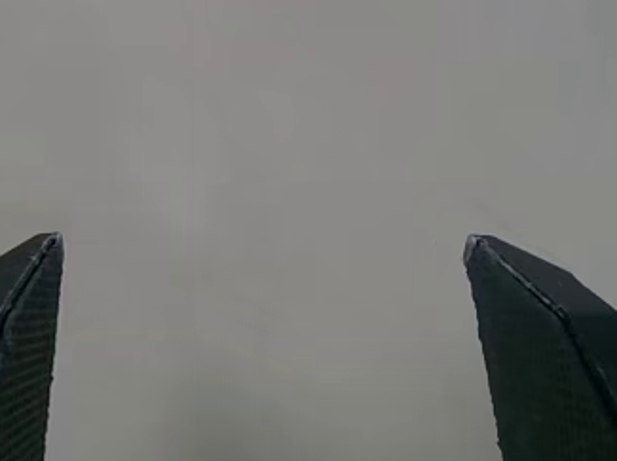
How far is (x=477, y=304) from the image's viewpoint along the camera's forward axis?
108 mm

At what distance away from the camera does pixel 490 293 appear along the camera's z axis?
4.02 inches

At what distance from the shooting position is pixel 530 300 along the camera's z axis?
90 mm

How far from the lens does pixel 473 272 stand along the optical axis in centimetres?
11.0

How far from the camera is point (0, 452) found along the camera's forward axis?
0.070 m

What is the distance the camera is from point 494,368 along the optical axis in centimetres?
10.1

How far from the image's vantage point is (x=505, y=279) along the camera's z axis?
0.320 ft
